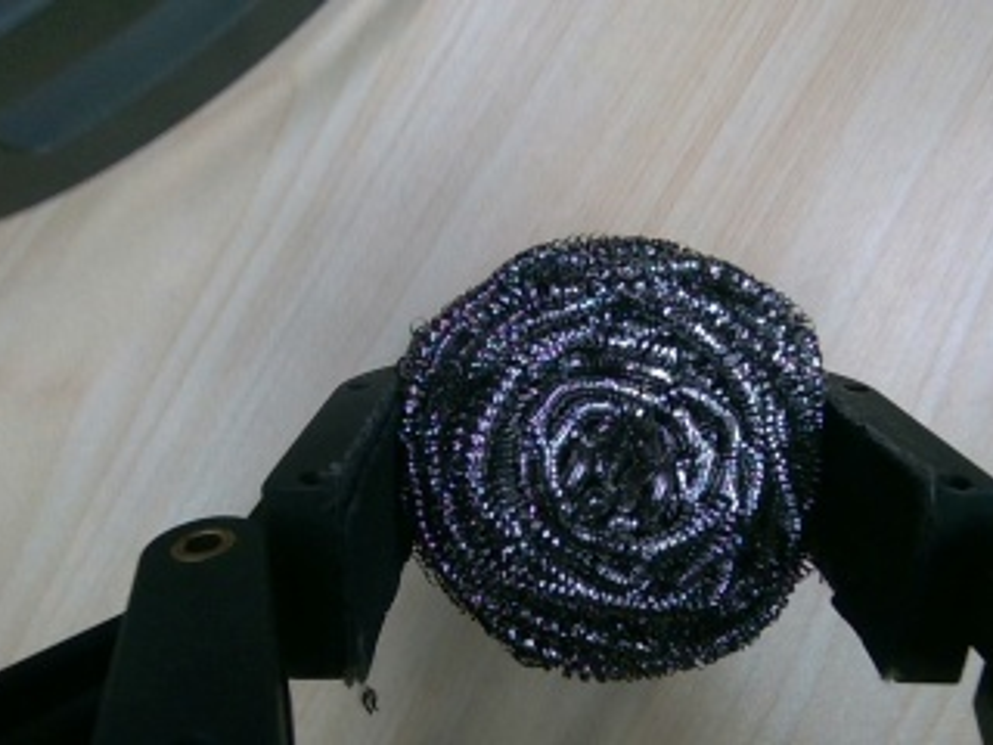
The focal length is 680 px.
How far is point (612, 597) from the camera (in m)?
0.082
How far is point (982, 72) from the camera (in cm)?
14.6
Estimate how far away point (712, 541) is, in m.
0.082
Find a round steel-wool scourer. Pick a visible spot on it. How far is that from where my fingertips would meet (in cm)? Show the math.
Where the fingertips would meet: pixel (597, 417), depth ~ 11.4 cm
Round steel-wool scourer: pixel (615, 377), depth ~ 8.3 cm
Ahead = object depth - fingertip depth = 8.3 - 11.4 = -3.1 cm
Right of the fingertips ~ 0.0 cm
Down from the fingertips ~ -0.7 cm
Total distance = sqrt(ahead**2 + right**2 + down**2) = sqrt((-3.1)**2 + 0.0**2 + (-0.7)**2) = 3.2 cm
